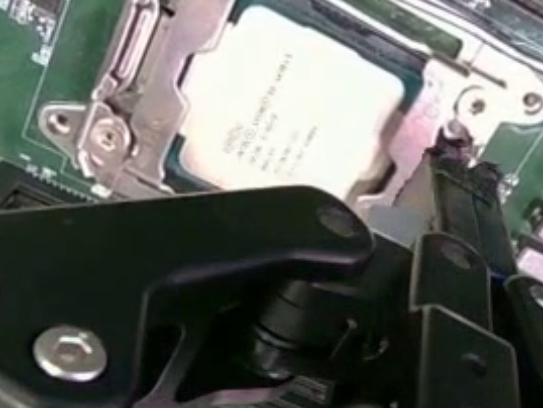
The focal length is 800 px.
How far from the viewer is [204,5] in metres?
0.171

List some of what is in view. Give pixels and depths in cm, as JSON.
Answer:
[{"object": "chip", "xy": [285, 108], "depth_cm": 17.8}]

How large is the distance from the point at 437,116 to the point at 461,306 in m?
0.075

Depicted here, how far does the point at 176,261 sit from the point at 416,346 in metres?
0.029

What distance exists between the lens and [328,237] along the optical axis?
0.109 m

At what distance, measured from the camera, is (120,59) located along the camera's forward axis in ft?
0.594

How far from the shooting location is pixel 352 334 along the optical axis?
0.109 meters

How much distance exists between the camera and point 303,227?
0.108m

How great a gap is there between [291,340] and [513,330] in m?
0.032

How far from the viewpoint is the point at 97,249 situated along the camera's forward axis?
0.291ft

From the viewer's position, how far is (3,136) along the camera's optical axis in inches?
7.86

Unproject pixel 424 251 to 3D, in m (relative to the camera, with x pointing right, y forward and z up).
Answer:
(0.023, 0.116, -0.007)

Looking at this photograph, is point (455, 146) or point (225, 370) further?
point (455, 146)

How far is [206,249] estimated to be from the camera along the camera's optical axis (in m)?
0.096

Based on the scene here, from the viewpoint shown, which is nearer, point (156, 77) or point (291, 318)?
point (291, 318)

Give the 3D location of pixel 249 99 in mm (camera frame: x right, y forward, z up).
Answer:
(-4, 179, 23)

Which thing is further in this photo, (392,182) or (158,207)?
(392,182)
